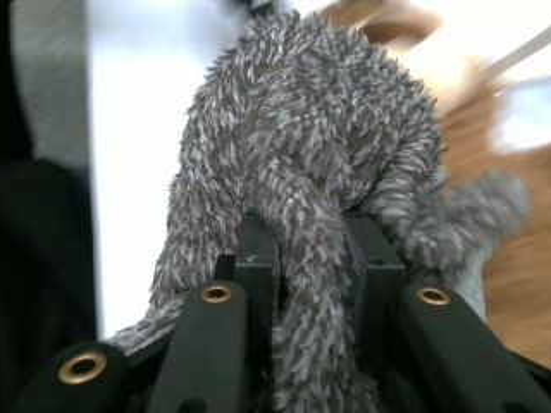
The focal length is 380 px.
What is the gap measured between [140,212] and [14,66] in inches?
11.37

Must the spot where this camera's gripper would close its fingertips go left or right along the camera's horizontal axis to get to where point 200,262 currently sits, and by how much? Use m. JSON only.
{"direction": "left", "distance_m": 0.025}

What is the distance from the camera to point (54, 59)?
3.920 feet

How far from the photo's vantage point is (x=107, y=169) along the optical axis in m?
0.23

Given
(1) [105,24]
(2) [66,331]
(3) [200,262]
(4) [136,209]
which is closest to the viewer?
(3) [200,262]

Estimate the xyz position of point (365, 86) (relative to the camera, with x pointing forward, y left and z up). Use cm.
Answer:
(11.8, -2.8, 3.8)

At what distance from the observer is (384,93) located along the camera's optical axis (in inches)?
4.69

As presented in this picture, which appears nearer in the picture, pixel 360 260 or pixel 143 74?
pixel 360 260

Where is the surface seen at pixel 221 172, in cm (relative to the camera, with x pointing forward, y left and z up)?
(10.9, 1.6, 1.0)

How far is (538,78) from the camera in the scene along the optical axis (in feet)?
1.03

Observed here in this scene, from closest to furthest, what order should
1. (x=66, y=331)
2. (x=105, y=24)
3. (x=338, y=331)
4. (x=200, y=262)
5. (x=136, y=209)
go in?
(x=338, y=331) < (x=200, y=262) < (x=136, y=209) < (x=66, y=331) < (x=105, y=24)

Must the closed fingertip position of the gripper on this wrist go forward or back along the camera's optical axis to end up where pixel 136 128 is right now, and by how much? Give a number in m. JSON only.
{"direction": "forward", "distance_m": 0.135}

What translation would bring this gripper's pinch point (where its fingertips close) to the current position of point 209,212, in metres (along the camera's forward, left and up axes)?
(-0.008, 0.024, 0.005)

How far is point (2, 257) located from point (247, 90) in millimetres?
225

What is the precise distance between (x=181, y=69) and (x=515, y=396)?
0.28 metres

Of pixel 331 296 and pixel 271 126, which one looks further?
pixel 271 126

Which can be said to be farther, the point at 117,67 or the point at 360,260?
the point at 117,67

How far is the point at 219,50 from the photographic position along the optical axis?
0.29m

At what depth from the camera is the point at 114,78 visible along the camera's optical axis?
0.876ft

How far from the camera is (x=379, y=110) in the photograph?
0.11 metres

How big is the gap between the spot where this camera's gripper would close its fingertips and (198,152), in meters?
0.04

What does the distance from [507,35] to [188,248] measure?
0.36 meters

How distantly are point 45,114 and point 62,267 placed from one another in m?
1.01

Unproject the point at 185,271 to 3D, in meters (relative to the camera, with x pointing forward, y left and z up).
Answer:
(0.097, 0.024, -0.017)

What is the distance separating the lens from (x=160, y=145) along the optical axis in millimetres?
243

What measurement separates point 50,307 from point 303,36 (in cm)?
25.0

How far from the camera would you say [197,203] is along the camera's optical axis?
0.11 m
